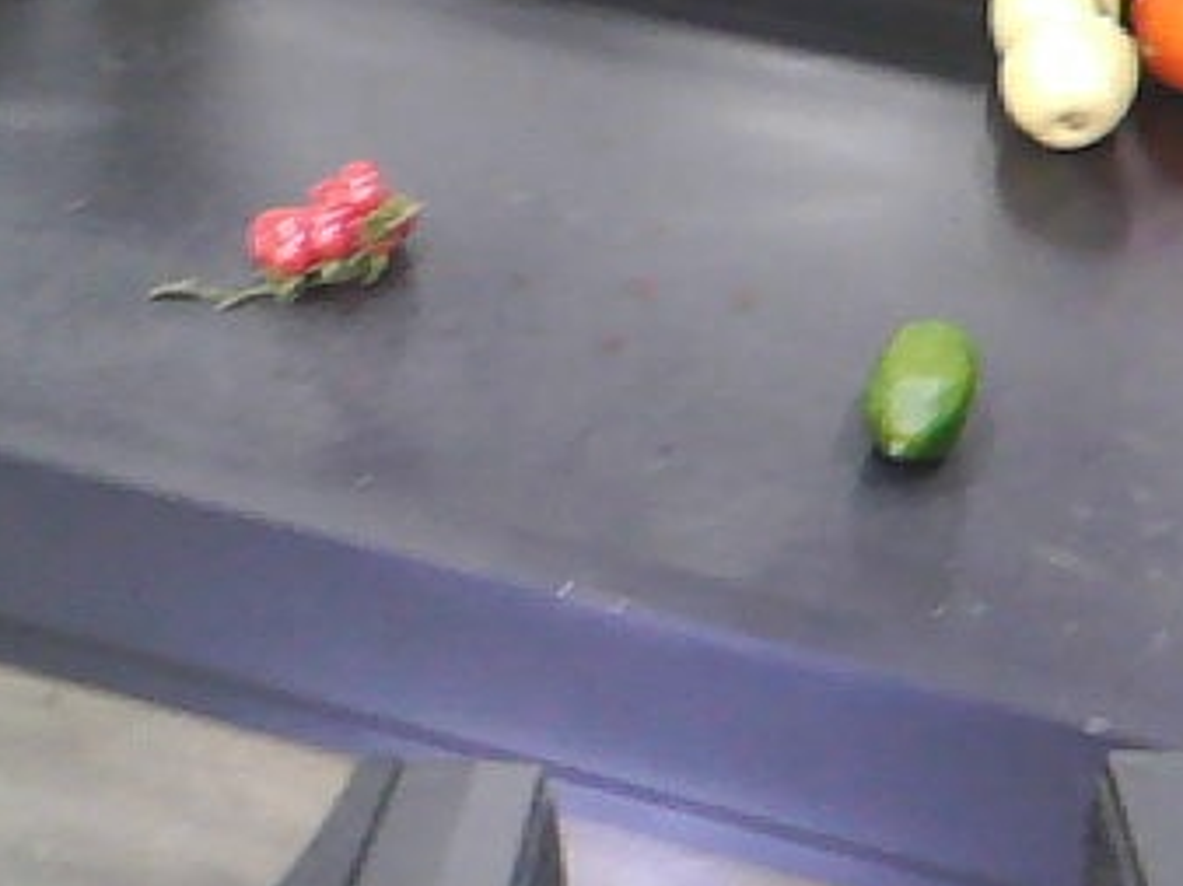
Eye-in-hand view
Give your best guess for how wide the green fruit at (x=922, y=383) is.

About 50 millimeters.

